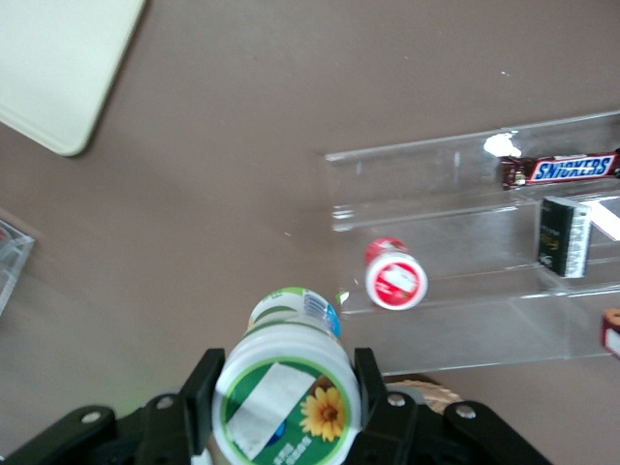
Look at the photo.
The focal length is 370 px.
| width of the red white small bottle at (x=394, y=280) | 55 mm |
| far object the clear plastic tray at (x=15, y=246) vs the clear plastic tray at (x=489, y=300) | the clear plastic tray at (x=15, y=246) |
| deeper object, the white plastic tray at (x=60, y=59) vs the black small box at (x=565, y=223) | the white plastic tray |
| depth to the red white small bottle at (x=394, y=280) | 356 mm |
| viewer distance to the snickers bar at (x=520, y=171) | 450 mm |
